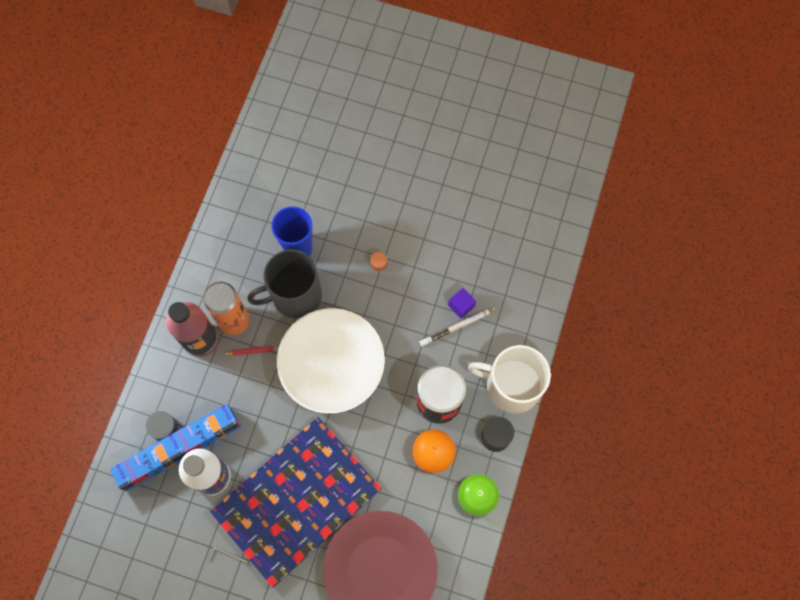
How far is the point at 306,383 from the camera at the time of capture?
1.535 metres

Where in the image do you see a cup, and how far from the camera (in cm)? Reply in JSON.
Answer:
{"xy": [293, 229], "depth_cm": 158.6}

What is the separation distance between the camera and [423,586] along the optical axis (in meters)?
1.432

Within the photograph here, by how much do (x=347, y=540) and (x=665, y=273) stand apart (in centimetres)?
115.3

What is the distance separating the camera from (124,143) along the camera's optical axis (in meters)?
2.343

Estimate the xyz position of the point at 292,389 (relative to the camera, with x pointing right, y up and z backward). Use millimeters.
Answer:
(-175, -146, -1514)

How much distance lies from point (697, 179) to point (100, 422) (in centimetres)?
155.0

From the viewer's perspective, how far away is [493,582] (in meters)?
2.027

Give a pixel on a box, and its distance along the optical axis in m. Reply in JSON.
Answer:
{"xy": [175, 448], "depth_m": 1.468}

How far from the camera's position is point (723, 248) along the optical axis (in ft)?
7.407

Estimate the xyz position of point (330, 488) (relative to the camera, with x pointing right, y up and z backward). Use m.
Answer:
(-0.110, -0.299, -1.477)

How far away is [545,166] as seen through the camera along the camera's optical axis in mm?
1659

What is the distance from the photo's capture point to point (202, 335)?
4.809 feet

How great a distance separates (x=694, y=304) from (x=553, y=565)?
2.299ft

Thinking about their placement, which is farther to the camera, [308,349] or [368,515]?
[308,349]

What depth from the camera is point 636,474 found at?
2096 millimetres

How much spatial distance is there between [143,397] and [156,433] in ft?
0.252

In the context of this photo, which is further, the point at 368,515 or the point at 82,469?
the point at 82,469

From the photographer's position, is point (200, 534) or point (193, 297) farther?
point (193, 297)
